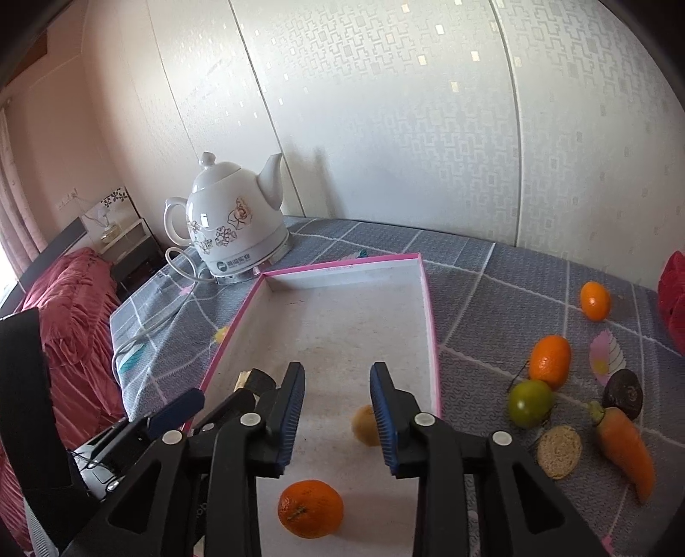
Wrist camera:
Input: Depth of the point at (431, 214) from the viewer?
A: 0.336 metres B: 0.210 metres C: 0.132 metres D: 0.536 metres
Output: A
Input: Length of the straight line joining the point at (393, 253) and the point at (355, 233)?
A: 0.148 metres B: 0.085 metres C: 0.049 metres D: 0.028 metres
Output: B
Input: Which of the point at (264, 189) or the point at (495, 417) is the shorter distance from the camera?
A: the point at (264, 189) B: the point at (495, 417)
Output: B
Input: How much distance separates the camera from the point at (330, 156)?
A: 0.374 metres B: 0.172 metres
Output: A
